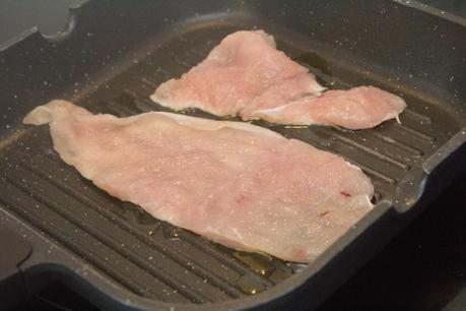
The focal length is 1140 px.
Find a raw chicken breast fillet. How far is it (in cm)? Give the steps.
Pixel: (215, 177)
Edge pixels: (26, 122), (361, 216)
Span in pixels = sqrt((361 - 26)^2 + (216 - 122)^2) = 348 px
Real span ≈ 19.0 cm
Distance from the camera = focal length * real span / span in pixels = 1140 * 19.0 / 348 = 62.2 cm
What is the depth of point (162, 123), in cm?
66.3
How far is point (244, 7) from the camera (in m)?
0.76
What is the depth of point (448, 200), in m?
0.62
